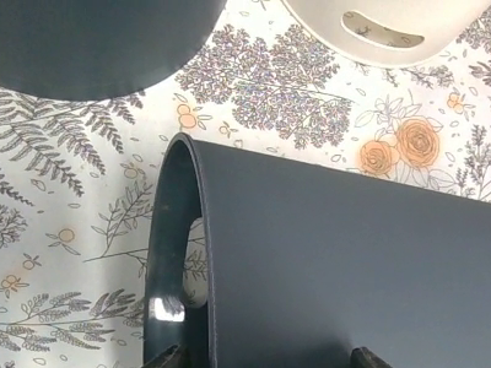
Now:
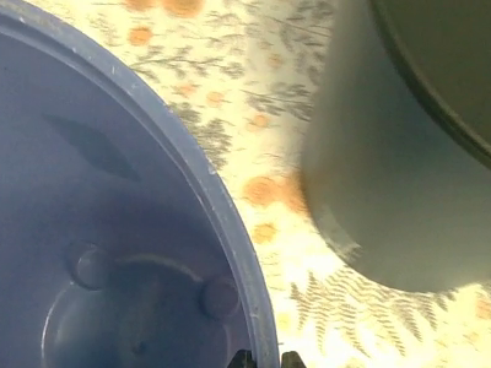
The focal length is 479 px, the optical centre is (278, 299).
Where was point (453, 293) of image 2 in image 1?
[139, 98]
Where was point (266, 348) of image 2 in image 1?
moved
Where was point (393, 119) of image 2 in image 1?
out of view
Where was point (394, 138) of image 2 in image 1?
out of view
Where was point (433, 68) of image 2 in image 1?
out of view
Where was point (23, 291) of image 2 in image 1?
out of view
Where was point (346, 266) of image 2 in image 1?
out of view
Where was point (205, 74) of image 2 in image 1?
out of view
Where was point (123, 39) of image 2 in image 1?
out of view
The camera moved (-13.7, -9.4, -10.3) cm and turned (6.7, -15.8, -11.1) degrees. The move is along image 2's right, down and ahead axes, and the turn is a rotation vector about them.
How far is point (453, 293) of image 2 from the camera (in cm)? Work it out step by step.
Match in image 1: (139, 98)
Lens distortion: small
Without the rotation = (139, 98) rotated by (-6.7, 15.8, 11.1) degrees = (310, 157)
Parallax in x = 310 − 453 = -143 px
Pixels from centre = 310 − 278 = 32 px
Depth = (focal length × move right − pixels from centre × move ahead) ÷ parallax = (479 × (-13.7) − 32 × (-10.3)) ÷ (-143) = (-6562.3 − (-329.6)) ÷ (-143) = -6232.7 ÷ (-143) = 43.6 cm
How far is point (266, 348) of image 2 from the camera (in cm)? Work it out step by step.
Match in image 1: it moved, so can't triangulate
Depth by eye ≈ 12.3 cm
